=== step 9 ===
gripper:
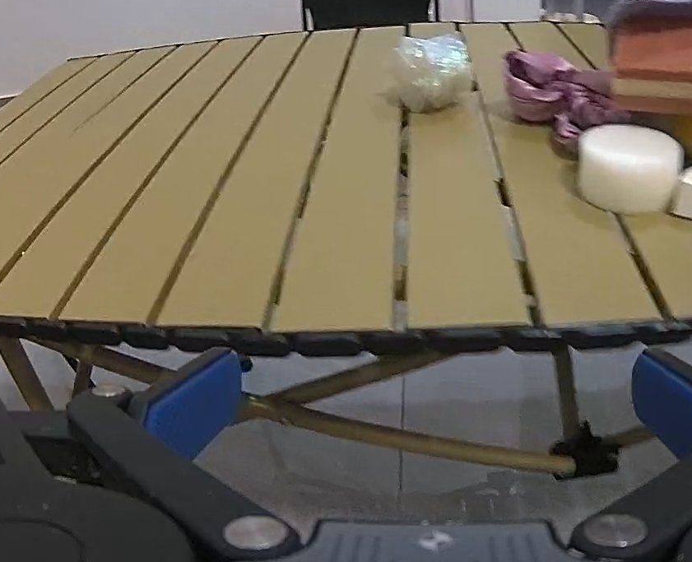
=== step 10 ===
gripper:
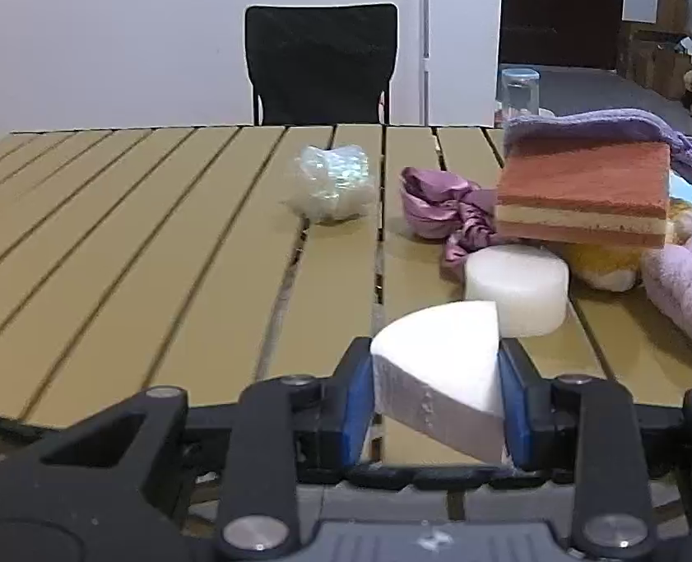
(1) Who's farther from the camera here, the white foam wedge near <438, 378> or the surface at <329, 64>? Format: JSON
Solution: {"answer": "surface at <329, 64>"}
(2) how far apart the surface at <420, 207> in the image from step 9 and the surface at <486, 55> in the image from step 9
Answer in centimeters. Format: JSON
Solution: {"answer_cm": 29.5}
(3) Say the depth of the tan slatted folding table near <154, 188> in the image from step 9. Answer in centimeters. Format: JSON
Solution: {"answer_cm": 39.6}
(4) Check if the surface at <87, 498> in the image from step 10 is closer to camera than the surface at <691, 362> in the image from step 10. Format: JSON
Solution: {"answer": true}
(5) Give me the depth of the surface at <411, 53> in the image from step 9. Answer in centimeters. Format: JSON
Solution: {"answer_cm": 43.2}
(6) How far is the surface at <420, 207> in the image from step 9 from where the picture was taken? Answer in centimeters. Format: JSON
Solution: {"answer_cm": 33.9}
